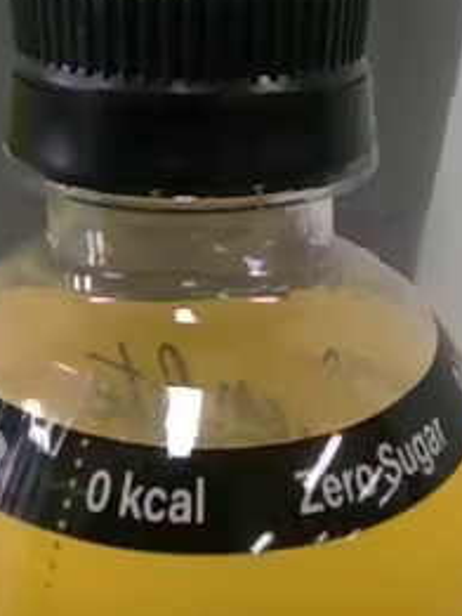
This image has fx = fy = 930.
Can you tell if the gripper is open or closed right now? No, the gripper isn't visible in this photo, so I can't tell whether it's open or closed.
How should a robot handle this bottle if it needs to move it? Hold it gently but firmly around the body and keep it upright, without squeezing the plastic too hard.
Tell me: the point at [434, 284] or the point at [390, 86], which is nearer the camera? point at [390, 86]
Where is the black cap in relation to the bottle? The black cap is on top of the bottle's clear neck.
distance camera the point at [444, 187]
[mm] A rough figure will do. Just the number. 409
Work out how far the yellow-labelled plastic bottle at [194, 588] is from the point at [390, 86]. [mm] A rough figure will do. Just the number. 190
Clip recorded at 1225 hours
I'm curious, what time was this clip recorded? 1225 hours
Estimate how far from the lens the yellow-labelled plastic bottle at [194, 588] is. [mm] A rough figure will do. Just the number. 80
